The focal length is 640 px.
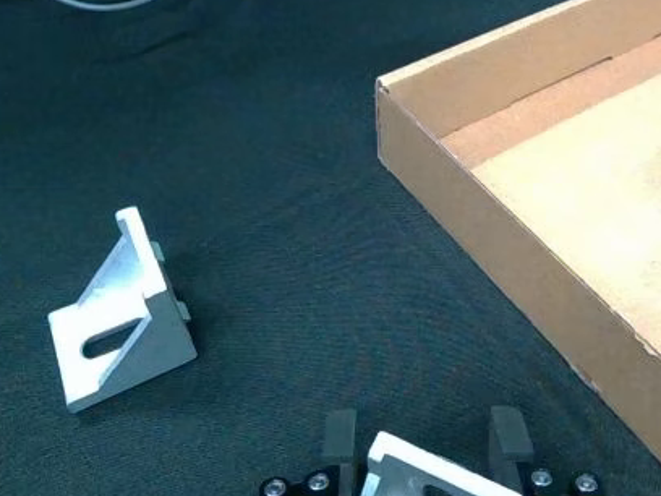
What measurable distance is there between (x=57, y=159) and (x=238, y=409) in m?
0.140

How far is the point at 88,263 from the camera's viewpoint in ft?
0.775

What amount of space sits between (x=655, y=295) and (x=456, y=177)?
8.1 centimetres

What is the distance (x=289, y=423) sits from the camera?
19.5cm

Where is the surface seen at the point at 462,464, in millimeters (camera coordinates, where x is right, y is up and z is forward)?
(38, -62, 184)

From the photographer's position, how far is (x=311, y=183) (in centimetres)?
25.4

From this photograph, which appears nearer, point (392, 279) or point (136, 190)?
point (392, 279)

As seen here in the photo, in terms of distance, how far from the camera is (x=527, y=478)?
0.140 metres

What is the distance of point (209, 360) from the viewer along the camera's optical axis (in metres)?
0.209

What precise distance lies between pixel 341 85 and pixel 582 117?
109mm

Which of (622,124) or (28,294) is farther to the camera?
(622,124)

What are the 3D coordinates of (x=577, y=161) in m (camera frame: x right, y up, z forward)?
(0.101, 0.036, 0.254)

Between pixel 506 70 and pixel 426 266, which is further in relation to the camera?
pixel 506 70

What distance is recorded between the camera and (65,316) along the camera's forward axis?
213 mm

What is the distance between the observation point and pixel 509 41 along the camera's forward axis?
9.77 inches

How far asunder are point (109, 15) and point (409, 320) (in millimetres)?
235

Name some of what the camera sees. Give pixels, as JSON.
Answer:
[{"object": "angle iron", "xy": [119, 331]}]

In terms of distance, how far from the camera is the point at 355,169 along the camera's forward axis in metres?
0.257
